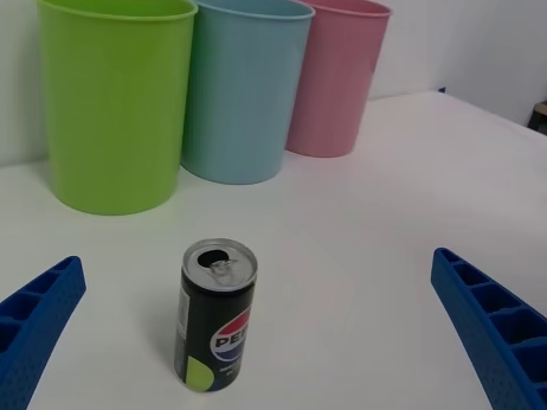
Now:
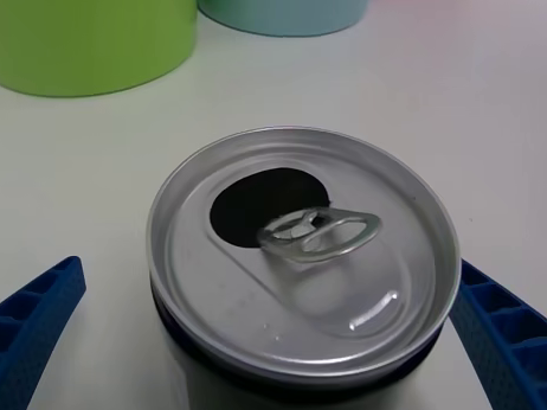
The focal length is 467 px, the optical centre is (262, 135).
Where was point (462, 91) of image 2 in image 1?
[326, 222]
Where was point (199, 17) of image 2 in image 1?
[180, 169]
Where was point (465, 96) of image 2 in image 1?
[327, 225]
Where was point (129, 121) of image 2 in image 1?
[142, 231]
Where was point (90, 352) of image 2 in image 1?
[134, 332]
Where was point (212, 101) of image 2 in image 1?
[187, 222]
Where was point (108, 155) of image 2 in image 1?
[133, 249]
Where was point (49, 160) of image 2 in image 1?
[102, 250]
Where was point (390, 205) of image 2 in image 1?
[245, 259]
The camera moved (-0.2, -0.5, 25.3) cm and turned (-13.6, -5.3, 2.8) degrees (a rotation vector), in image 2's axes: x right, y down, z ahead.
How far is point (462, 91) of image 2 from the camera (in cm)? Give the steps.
Match in image 1: (326, 222)
Lens distortion: small
Without the rotation = (326, 222) rotated by (13.6, 5.3, -2.8) degrees = (371, 106)
Disparity in x = 371 - 462 = -91 px
Pixels from centre = 371 - 262 = 109 px
Depth = (focal length * move right - pixels from centre * move ahead) / disparity = (467 * (-0.2) - 109 * 25.3) / (-91) = (-93.4 - 2757.7) / (-91) = -2851.1 / (-91) = 31.3 cm
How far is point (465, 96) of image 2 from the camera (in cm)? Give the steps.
Match in image 1: (327, 225)
Lens distortion: small
Without the rotation = (327, 225) rotated by (13.6, 5.3, -2.8) degrees = (372, 109)
Disparity in x = 372 - 465 = -93 px
Pixels from centre = 372 - 262 = 110 px
Depth = (focal length * move right - pixels from centre * move ahead) / disparity = (467 * (-0.2) - 110 * 25.3) / (-93) = (-93.4 - 2783) / (-93) = -2876.4 / (-93) = 30.9 cm
